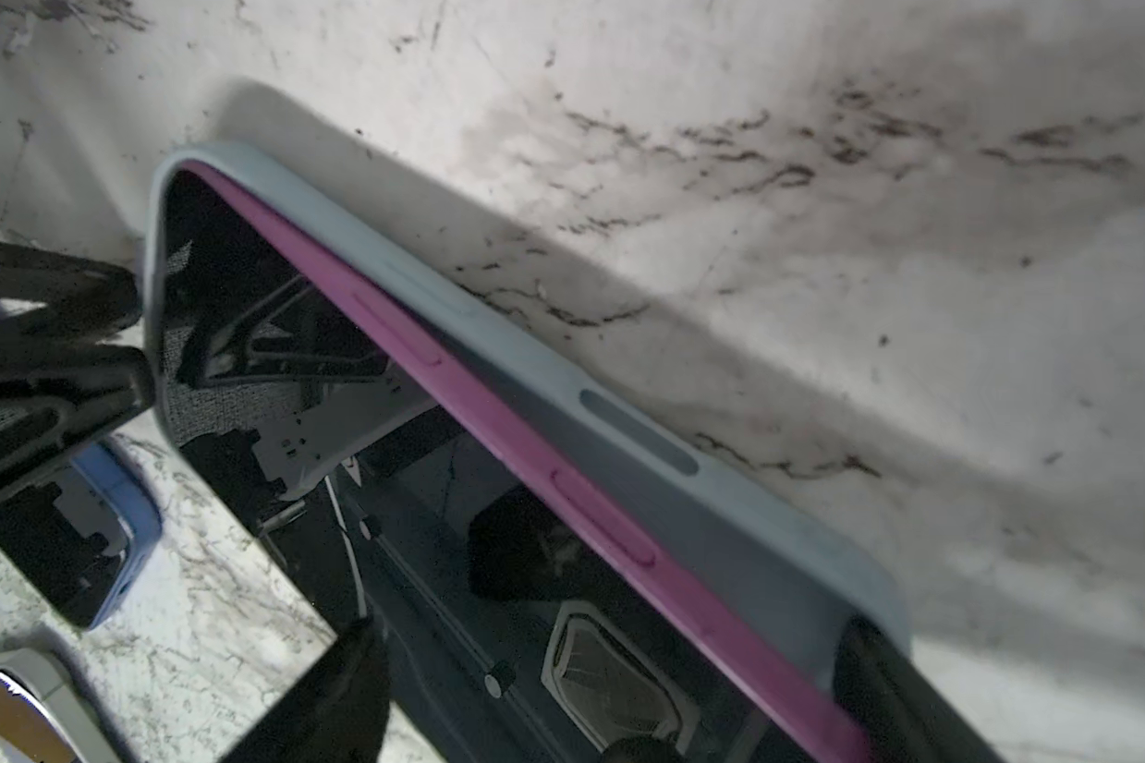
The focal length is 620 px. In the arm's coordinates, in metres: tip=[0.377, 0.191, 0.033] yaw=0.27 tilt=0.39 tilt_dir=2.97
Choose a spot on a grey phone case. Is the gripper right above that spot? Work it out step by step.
Grey phone case: pixel (623, 433)
Going straight down, the gripper lands at: (650, 564)
Error right in the image ~ -0.002 m
Error up in the image ~ 0.030 m
Image right, in the arm's axes = (cos(yaw), sin(yaw)) = (cos(0.27), sin(0.27)) = (0.964, 0.267)
Image up, in the arm's axes = (-sin(yaw), cos(yaw)) = (-0.267, 0.964)
Move = error right * image right + error up * image up = -0.002 * (0.964, 0.267) + 0.030 * (-0.267, 0.964) = (-0.010, 0.028) m
New position = tip + move = (0.377, 0.191) + (-0.010, 0.028) = (0.367, 0.219) m
Length of the move = sqrt((-0.010)**2 + 0.028**2) = 0.030 m
Lined up (within 0.02 m)? 0.030 >= 0.02, so no
